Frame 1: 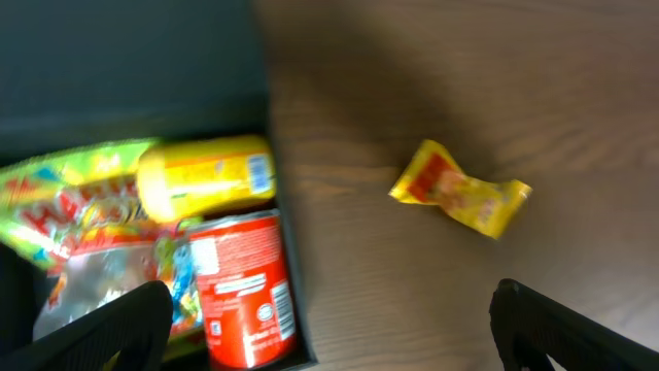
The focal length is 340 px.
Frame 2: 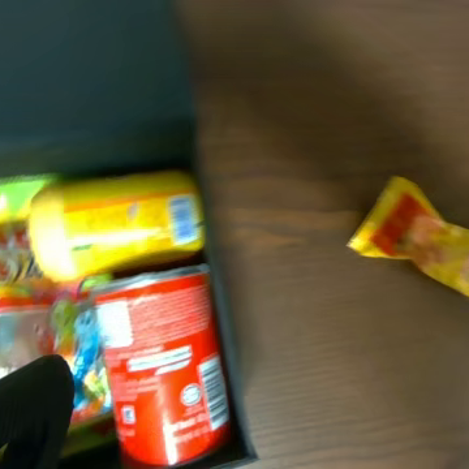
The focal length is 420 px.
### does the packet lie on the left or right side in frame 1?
Right.

